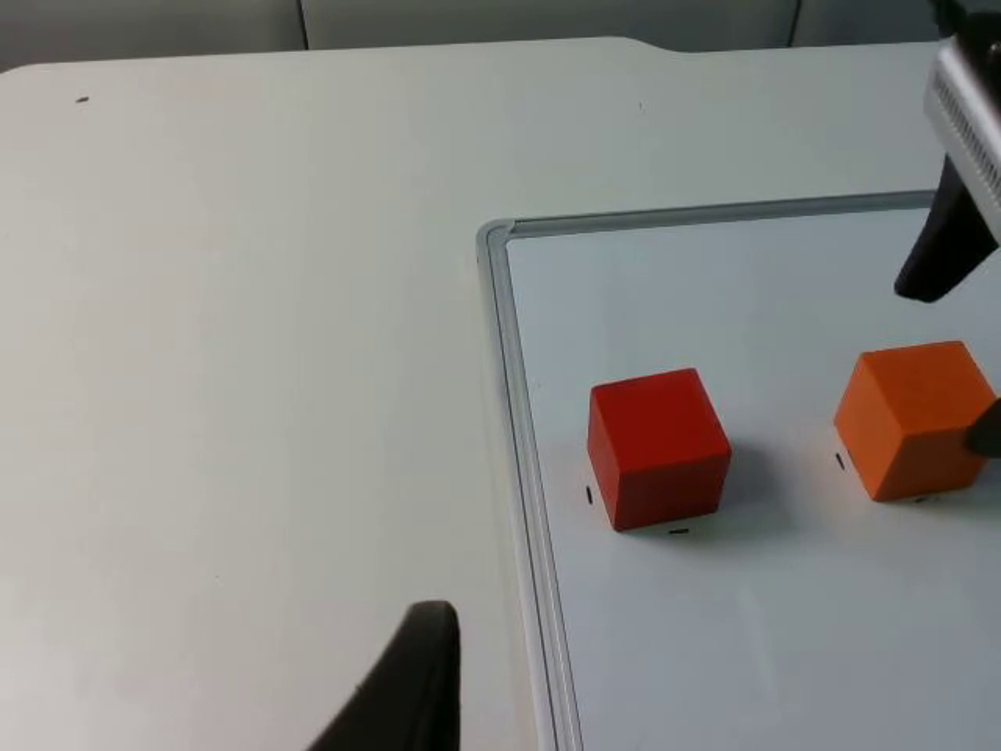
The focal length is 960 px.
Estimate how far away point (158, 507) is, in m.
0.453
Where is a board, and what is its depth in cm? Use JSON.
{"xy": [821, 618], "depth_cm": 40.8}
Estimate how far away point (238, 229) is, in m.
0.590
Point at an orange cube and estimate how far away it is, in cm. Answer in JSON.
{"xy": [912, 402], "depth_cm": 41.5}
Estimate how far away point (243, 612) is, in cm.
41.7
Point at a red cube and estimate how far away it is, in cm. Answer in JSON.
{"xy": [659, 446], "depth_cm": 40.4}
